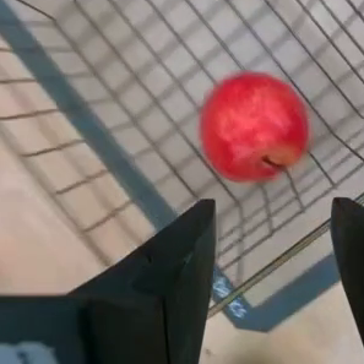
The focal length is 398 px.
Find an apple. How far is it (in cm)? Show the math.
Location: (255, 126)
Endpoints: (255, 72), (255, 182)
Size in pixels = 182 − 72 = 110 px
Actual size ≈ 7.8 cm
Depth = focal length × actual size / size in pixels = 398 × 7.8 / 110 = 28.2 cm
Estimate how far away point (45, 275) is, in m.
0.373
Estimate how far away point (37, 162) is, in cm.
36.4
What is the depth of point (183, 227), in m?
0.085
